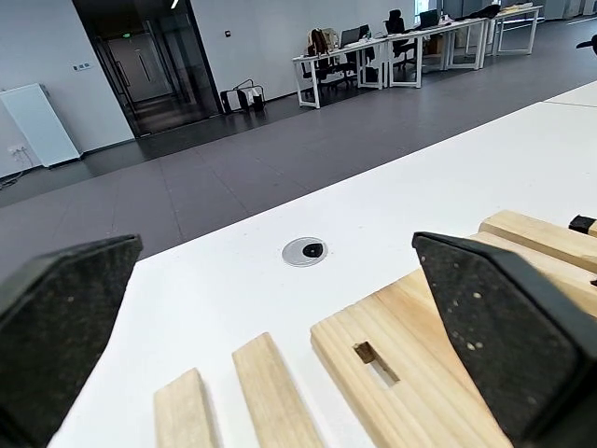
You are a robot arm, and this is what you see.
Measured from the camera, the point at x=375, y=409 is 7.0 inches away.
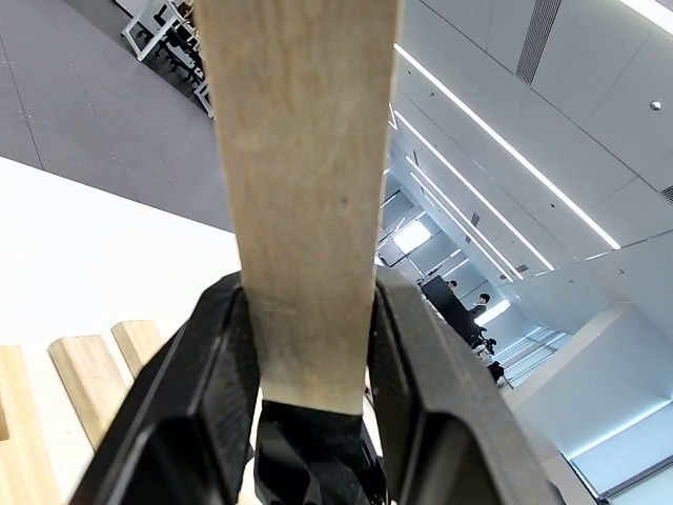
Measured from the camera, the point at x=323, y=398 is 3.5 inches away.
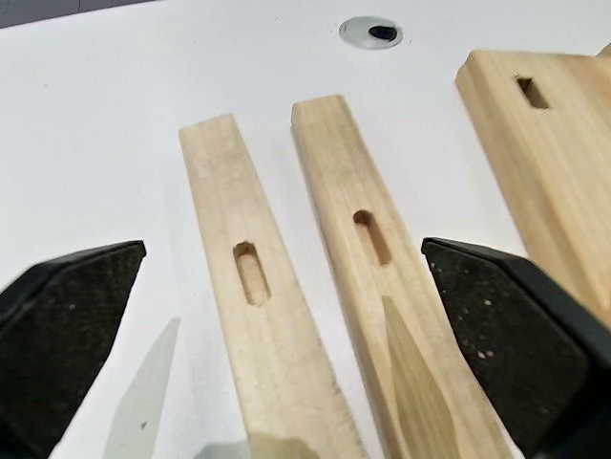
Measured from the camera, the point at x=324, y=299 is 5.6 inches away.
